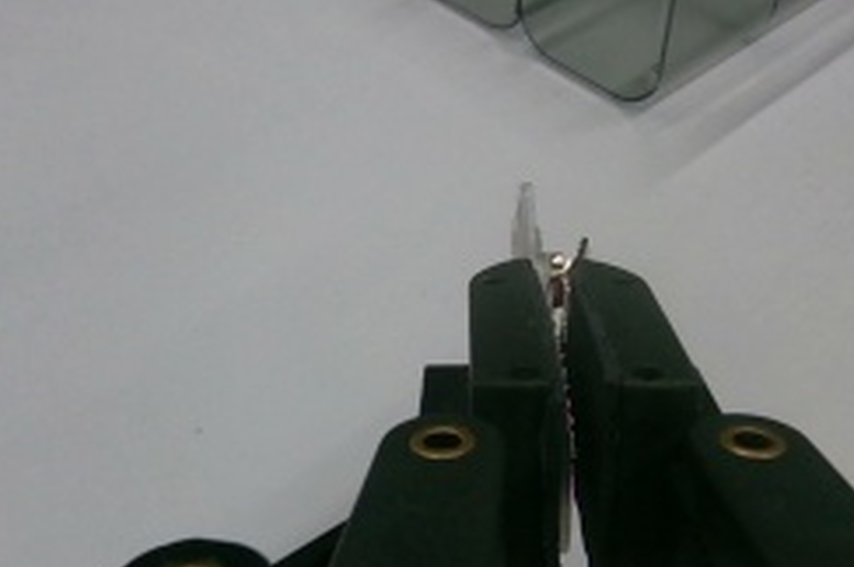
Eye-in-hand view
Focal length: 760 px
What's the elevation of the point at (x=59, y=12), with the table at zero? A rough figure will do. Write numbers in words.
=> zero centimetres
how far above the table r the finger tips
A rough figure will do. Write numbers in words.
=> five centimetres
